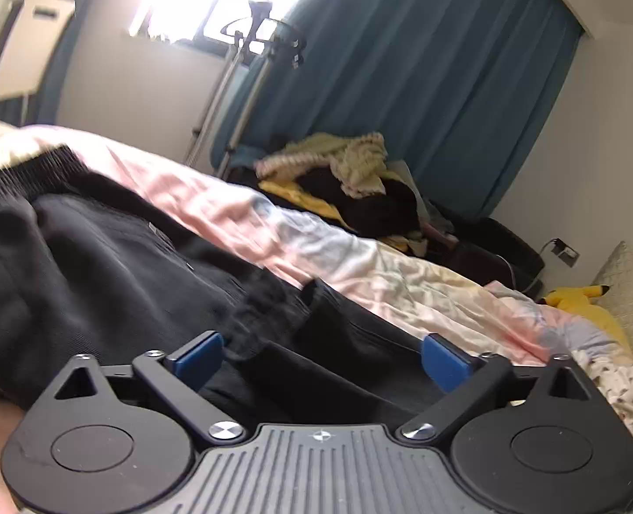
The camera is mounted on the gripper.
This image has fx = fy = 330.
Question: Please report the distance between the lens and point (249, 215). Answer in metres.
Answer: The depth is 0.50 m.

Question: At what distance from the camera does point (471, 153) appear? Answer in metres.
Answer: Looks like 1.71 m.

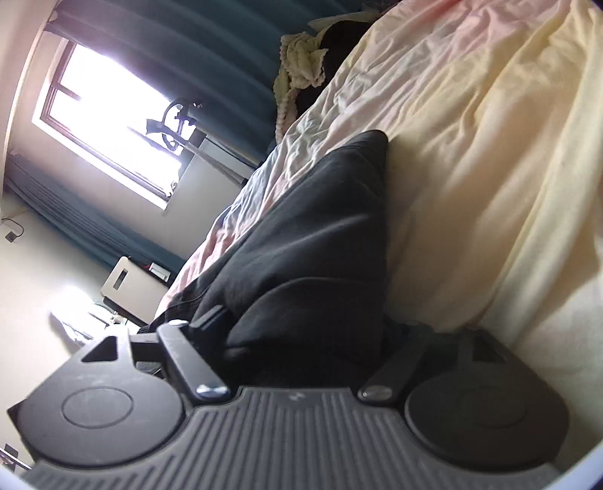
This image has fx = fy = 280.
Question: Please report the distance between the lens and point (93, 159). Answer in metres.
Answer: The depth is 1.57 m.

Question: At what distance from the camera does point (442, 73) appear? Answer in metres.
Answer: Looks like 0.20 m.

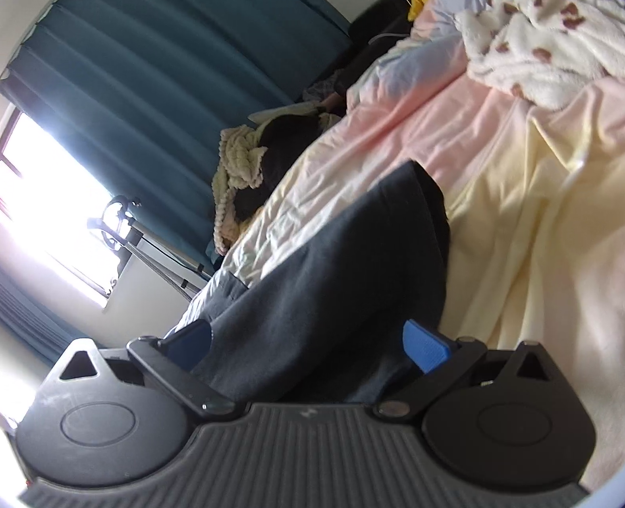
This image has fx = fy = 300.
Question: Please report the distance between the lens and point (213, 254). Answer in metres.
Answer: The depth is 1.40 m.

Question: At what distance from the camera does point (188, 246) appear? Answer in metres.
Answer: Looks like 1.42 m.

